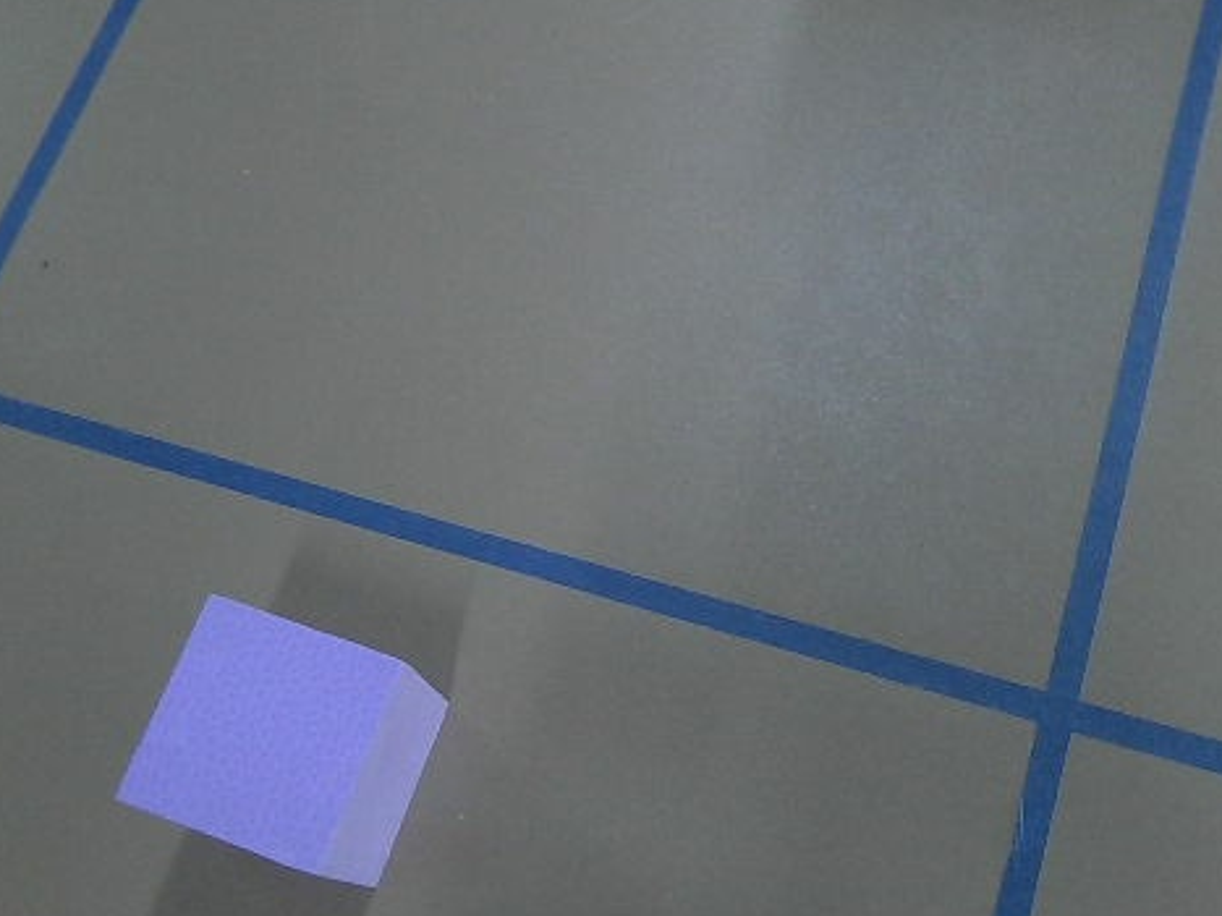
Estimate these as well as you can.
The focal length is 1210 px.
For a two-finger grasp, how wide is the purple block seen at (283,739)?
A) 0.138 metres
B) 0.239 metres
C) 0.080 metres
C
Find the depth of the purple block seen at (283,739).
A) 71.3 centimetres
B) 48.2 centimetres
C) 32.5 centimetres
C
